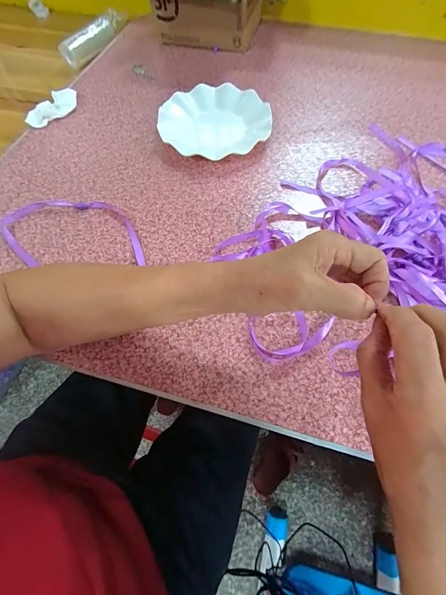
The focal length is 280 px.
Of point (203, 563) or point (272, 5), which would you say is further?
point (272, 5)

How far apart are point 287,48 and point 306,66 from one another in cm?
8.3

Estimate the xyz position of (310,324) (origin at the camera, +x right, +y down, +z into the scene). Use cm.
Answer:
(10.3, 3.1, 32.5)

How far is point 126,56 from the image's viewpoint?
582 mm

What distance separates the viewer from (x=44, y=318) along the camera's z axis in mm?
268

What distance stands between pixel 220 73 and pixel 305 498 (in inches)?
44.21

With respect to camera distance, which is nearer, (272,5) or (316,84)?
(316,84)

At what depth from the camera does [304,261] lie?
0.649ft

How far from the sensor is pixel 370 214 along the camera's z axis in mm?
372

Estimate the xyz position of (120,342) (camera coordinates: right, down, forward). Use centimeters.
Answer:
(-11.4, 4.9, 33.3)

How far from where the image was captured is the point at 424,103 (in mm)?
465

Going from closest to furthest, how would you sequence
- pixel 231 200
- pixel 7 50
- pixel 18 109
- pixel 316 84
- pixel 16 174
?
pixel 231 200
pixel 16 174
pixel 316 84
pixel 18 109
pixel 7 50

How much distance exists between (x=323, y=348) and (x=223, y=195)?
25.5 centimetres

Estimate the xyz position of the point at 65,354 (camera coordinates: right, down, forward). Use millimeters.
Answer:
(-170, 62, 330)

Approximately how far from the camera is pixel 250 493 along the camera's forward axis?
0.889 metres

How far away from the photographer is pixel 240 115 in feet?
1.522

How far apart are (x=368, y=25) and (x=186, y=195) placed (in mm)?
609

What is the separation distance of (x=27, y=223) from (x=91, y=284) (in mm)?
238

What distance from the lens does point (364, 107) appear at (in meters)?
0.473

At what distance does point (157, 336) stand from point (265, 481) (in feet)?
2.517

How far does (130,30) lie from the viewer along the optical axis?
2.041ft

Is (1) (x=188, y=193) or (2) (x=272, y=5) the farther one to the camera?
(2) (x=272, y=5)

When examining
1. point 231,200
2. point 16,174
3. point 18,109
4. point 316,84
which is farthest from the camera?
point 18,109
